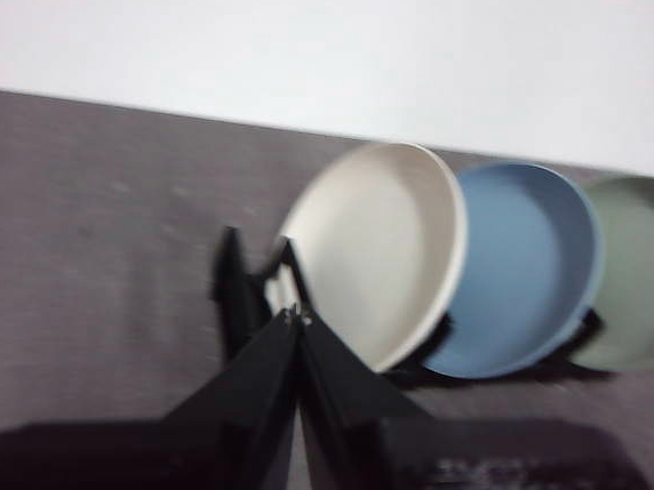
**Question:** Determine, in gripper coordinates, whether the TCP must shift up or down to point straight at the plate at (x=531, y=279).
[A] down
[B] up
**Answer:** [A]

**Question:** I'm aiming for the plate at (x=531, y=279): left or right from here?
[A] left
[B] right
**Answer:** [B]

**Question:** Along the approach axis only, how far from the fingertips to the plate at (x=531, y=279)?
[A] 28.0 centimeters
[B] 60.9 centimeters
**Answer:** [A]

